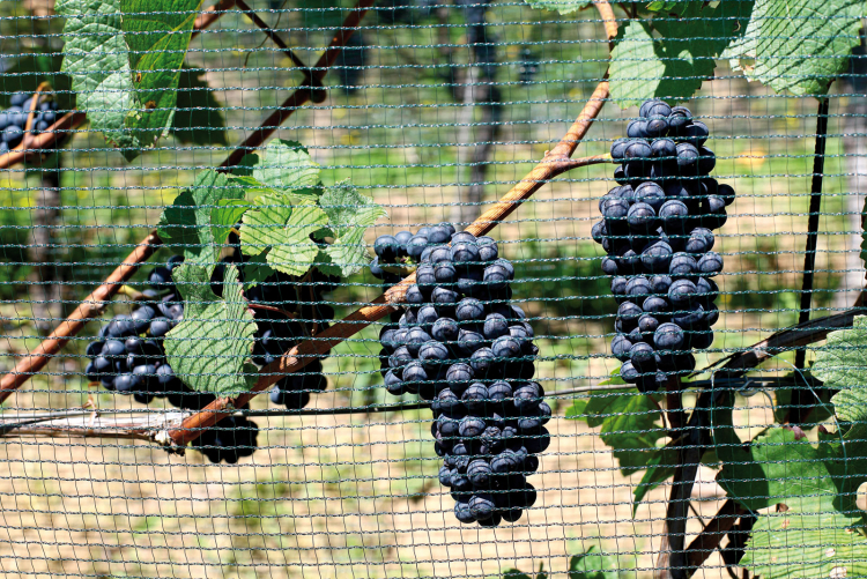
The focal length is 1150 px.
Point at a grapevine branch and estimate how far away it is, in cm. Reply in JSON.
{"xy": [812, 222], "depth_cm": 62.0}
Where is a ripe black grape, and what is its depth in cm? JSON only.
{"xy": [472, 372], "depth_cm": 57.4}
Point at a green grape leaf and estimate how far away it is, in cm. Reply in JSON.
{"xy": [783, 472], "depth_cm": 60.9}
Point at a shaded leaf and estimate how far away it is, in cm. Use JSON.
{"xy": [212, 333], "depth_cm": 60.9}
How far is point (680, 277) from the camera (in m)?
0.563
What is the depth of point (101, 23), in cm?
62.7
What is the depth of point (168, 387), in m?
0.654
